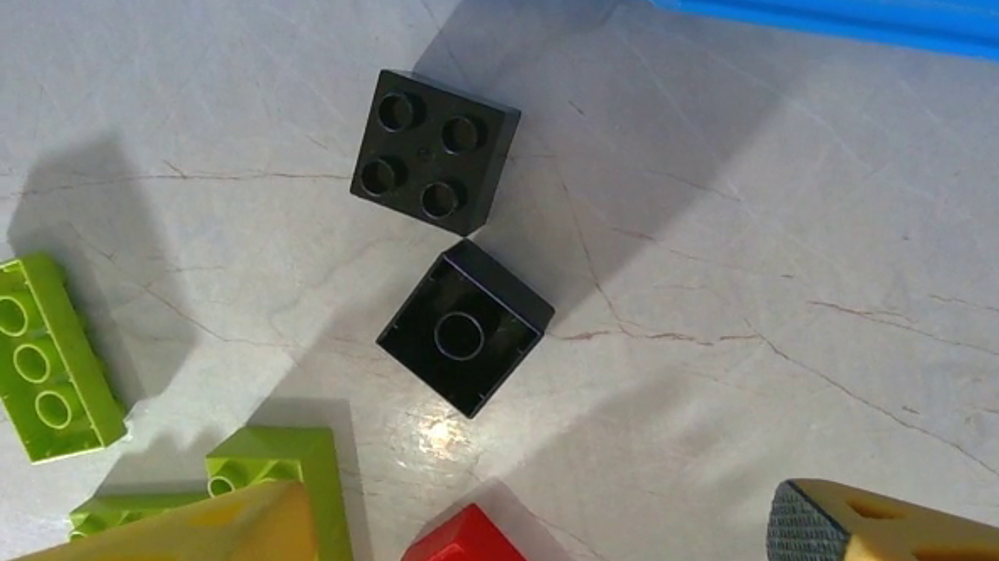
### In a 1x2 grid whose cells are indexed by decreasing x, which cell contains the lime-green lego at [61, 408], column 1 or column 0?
Column 1.

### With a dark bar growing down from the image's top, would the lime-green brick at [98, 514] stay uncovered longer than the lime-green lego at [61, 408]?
Yes.

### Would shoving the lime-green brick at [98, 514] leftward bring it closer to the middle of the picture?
No.

